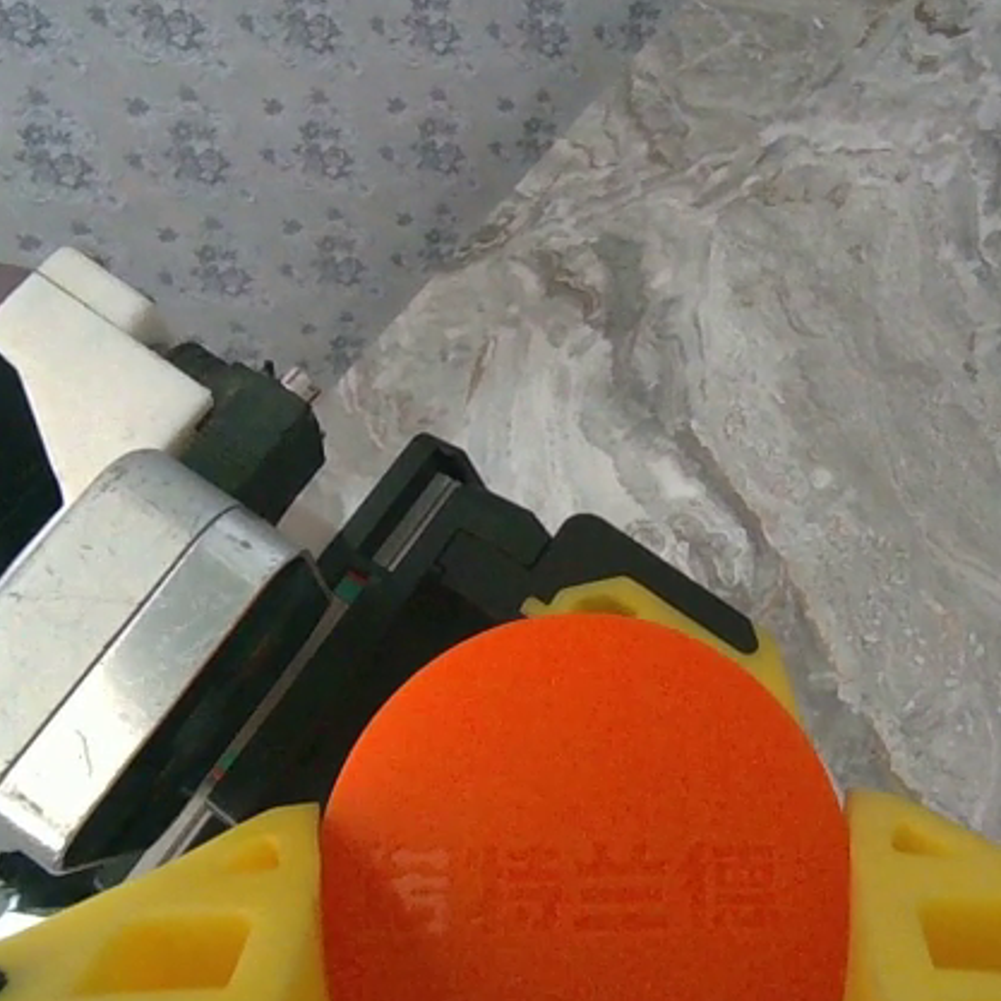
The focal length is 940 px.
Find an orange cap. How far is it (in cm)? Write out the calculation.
Pixel: (589, 829)
Edge pixels: (322, 847), (846, 847)
Span in pixels = 846 - 322 = 524 px
Real span: about 4.3 cm
Depth = focal length * real span / span in pixels = 940 * 4.3 / 524 = 7.7 cm
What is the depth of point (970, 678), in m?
0.374
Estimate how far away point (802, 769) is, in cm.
7.8
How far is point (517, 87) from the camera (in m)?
0.705
